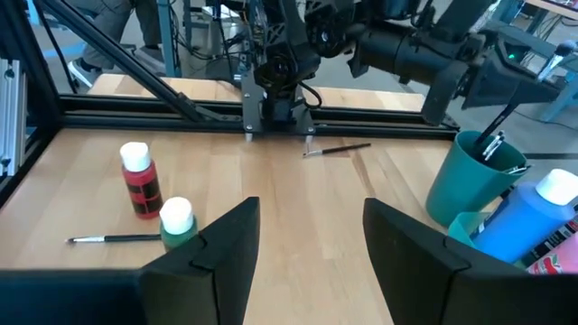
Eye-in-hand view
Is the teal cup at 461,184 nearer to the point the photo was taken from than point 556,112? Yep.
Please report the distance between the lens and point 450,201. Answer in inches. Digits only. 15.3
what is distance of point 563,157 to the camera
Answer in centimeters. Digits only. 226.2
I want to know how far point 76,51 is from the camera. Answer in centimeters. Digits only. 202.6
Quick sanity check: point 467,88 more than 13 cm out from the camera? Yep.
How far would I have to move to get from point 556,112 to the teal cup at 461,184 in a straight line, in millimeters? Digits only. 3289
